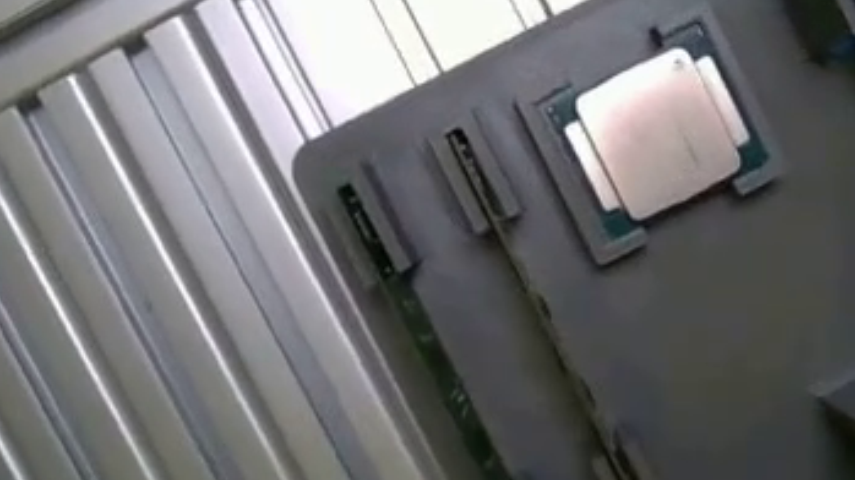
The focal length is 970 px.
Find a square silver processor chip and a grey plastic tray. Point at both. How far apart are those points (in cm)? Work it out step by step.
Square silver processor chip: at (660, 133), depth ≈ 28.6 cm
Grey plastic tray: at (704, 329), depth ≈ 30.2 cm
Difference in the image plane ≈ 6.2 cm
Depth difference = 30.2 - 28.6 = 1.6 cm
Distance = sqrt(difference in the image plane^2 + depth difference^2) = sqrt(6.2^2 + 1.6^2) = 6.4 cm
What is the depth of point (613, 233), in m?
0.292
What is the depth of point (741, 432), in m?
0.303
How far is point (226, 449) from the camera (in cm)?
31.9
